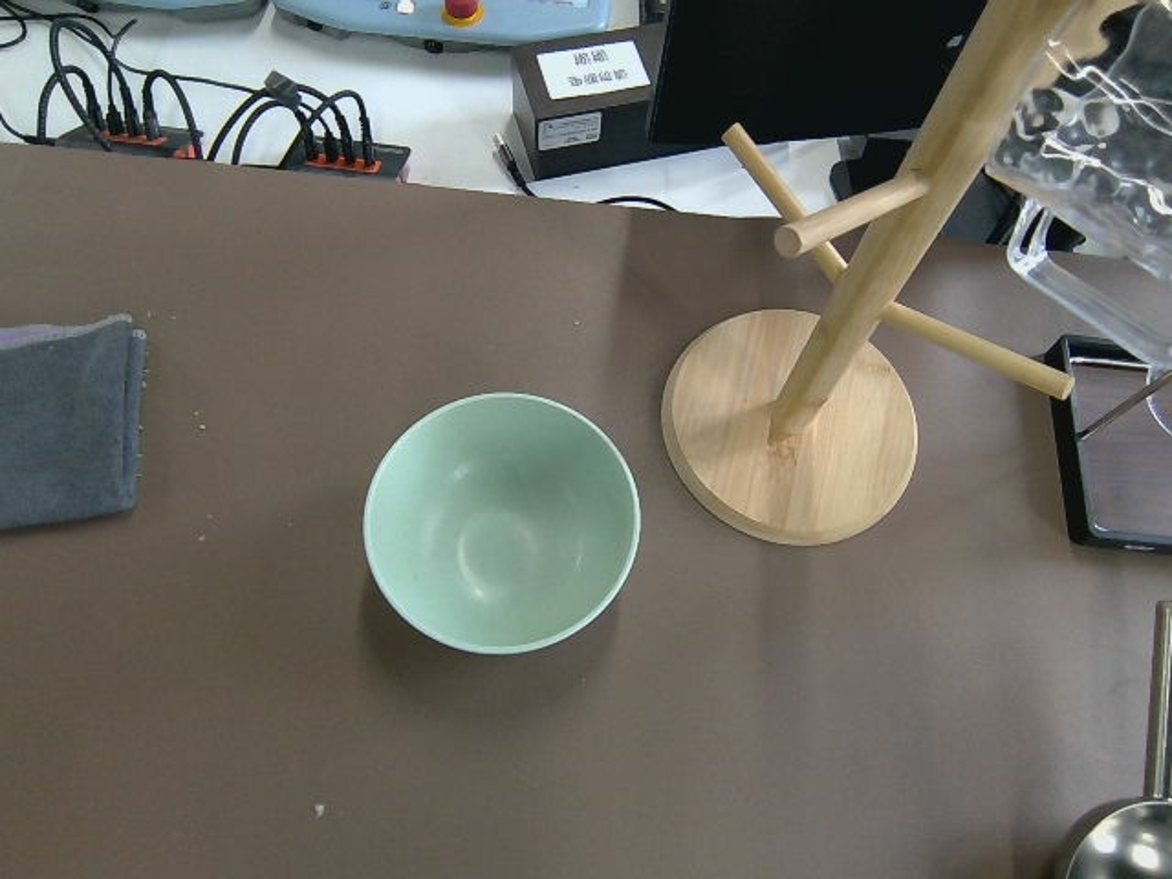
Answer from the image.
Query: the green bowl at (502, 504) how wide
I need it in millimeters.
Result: 133 millimeters
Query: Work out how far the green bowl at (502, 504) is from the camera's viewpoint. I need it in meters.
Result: 0.459 meters
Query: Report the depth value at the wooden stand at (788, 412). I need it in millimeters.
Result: 466 millimeters
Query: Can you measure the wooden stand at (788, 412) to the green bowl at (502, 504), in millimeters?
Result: 164 millimeters
